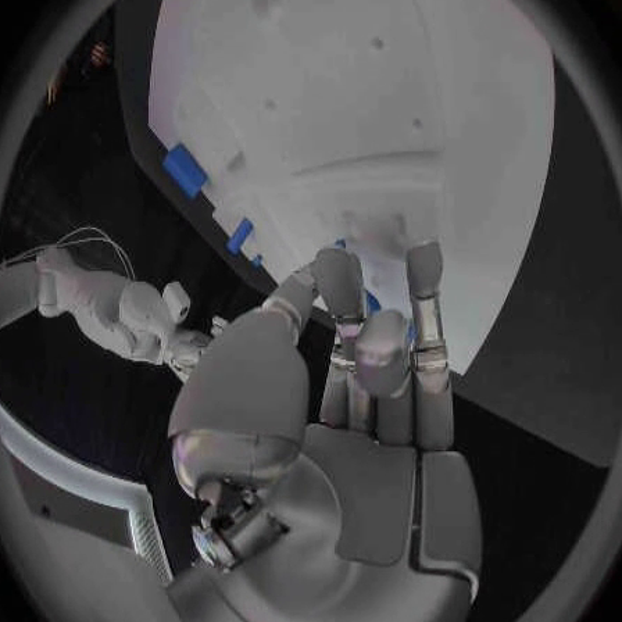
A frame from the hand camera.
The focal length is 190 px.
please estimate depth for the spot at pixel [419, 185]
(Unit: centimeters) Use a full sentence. The spot at pixel [419, 185] appears at a camera distance of 8.3 centimeters.
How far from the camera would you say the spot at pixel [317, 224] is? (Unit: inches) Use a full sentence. The camera sees the spot at pixel [317, 224] at a depth of 6.4 inches.
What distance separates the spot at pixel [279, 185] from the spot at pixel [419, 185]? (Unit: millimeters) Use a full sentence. The 3D distance between the spot at pixel [279, 185] and the spot at pixel [419, 185] comes to 109 millimeters.
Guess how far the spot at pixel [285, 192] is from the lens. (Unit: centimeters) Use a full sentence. Seen from the camera, the spot at pixel [285, 192] lies at a depth of 15.2 centimeters.
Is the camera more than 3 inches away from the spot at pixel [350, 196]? yes
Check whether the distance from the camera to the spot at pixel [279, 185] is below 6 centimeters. no
